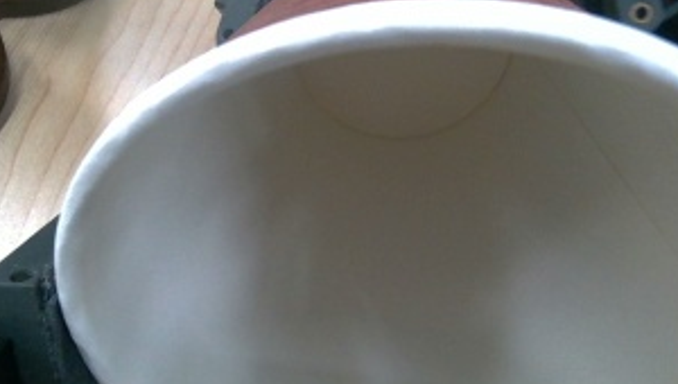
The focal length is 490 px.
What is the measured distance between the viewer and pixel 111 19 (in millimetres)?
247

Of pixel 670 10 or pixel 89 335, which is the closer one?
pixel 89 335

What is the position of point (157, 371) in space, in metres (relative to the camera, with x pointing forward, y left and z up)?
(0.067, 0.025, -0.025)

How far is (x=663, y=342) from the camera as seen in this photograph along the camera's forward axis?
0.067 metres

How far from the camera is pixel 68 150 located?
208 mm

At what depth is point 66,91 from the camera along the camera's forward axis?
8.65 inches

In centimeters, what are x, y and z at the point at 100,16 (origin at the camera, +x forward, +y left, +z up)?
(24.5, 12.2, 8.9)

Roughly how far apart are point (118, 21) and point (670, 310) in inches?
10.28

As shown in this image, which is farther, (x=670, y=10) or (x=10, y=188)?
(x=10, y=188)

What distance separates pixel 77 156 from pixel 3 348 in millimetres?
175

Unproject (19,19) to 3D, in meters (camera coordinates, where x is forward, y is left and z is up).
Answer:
(0.227, 0.153, 0.083)

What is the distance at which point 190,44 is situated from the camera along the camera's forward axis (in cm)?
25.8

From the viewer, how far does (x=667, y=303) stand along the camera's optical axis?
0.067 m

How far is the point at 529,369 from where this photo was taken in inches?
3.09

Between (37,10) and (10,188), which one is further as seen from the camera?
(37,10)

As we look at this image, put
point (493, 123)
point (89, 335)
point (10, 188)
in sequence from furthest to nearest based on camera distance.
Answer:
point (10, 188)
point (493, 123)
point (89, 335)

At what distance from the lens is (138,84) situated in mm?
235

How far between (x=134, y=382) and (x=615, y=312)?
6.9cm

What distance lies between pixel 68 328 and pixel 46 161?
0.174 meters

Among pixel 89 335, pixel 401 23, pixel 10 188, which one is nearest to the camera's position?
pixel 401 23

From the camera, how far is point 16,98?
0.689ft
